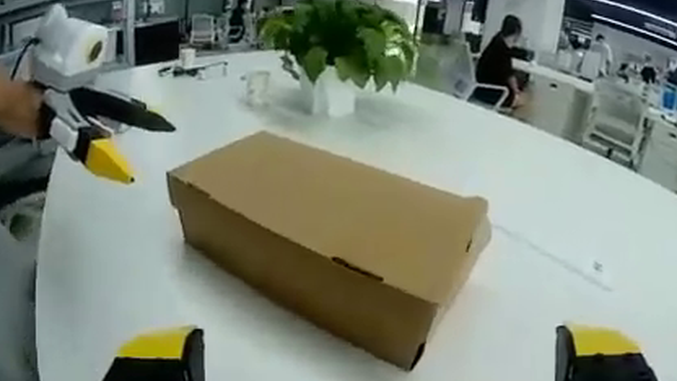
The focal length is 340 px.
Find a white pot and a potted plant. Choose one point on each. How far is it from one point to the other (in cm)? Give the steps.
White pot: at (332, 96), depth ≈ 78.5 cm
Potted plant: at (344, 44), depth ≈ 68.3 cm
Difference in the image plane ≈ 9.6 cm
Depth difference = 78.5 - 68.3 = 10.2 cm
Total distance = √(difference in the image plane² + depth difference²) = √(9.6² + 10.2²) = 14.0 cm
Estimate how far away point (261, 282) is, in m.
0.303
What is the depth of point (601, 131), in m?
2.501
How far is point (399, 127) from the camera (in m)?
0.799
